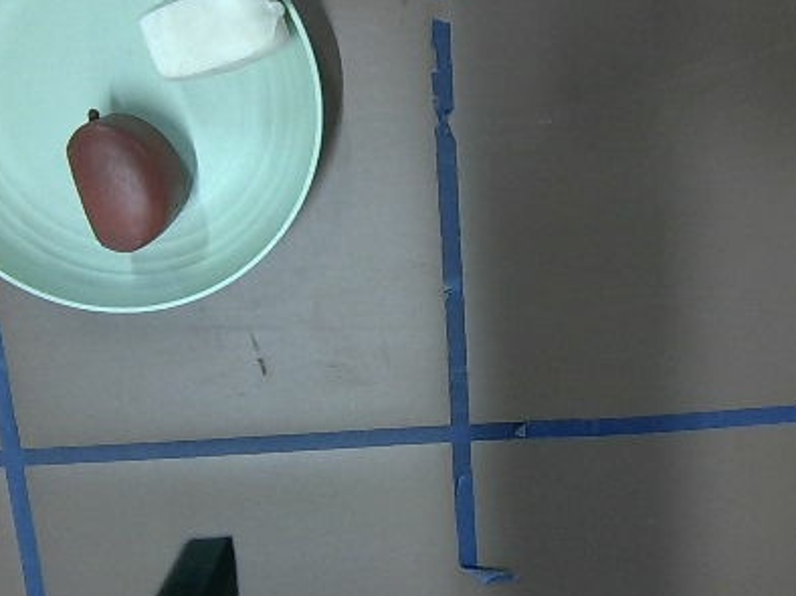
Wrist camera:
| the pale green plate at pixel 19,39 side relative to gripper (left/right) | left |
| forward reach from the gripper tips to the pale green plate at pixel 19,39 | 0.30 m |
